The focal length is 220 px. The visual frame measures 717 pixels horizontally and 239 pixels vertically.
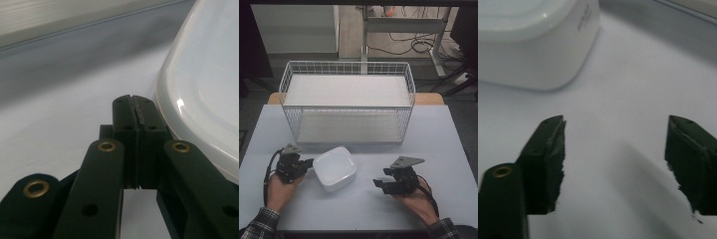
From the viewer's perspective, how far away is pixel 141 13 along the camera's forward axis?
0.202m

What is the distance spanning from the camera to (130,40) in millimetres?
183

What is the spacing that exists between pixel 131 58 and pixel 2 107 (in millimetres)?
101

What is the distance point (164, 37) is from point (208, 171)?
158 millimetres

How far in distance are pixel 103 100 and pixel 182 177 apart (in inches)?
3.79

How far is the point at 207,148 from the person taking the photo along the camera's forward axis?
13.6cm

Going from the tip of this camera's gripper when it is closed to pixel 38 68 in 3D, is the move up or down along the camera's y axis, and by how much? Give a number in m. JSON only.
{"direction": "up", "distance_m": 0.038}

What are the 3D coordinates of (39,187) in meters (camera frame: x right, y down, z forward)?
(-0.023, 0.020, 0.062)

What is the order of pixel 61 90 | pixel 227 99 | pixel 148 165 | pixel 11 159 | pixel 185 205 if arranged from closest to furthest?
pixel 185 205 → pixel 148 165 → pixel 11 159 → pixel 61 90 → pixel 227 99

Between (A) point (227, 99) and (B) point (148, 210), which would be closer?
(B) point (148, 210)

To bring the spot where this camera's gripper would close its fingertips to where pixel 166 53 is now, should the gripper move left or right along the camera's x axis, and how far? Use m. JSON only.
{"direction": "right", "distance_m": 0.032}

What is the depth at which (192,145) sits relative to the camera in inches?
3.14

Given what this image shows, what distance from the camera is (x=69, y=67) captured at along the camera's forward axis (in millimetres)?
156

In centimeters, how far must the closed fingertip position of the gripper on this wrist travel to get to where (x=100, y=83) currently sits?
5.7

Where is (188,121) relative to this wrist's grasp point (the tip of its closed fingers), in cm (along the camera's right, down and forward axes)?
(3.7, 0.0, 3.2)

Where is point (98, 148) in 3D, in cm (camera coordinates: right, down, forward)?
(-0.8, 1.1, 7.8)

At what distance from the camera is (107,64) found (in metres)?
0.166

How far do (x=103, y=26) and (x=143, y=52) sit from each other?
0.041m

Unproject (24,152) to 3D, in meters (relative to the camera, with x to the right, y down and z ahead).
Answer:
(-0.054, 0.019, 0.122)

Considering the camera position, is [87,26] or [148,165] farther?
[87,26]

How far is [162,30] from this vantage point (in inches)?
7.82

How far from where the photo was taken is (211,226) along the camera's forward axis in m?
0.048

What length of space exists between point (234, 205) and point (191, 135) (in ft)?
0.284

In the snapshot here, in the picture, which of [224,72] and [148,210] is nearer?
[148,210]

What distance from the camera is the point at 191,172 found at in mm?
65

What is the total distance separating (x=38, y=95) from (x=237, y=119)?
0.147m

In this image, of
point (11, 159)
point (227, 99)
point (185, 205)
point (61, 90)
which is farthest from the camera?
point (227, 99)
